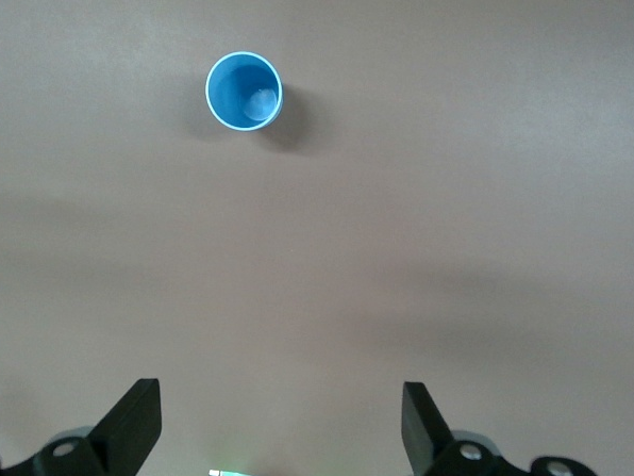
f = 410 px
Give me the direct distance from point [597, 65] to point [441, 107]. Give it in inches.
approximately 7.6 in

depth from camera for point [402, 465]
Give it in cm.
approximately 63.0 cm

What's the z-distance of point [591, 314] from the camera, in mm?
approximately 573 mm

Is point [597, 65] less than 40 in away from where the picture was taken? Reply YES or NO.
YES

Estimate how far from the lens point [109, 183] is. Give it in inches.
approximately 21.4 in

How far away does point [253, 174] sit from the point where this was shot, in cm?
approximately 54.0 cm

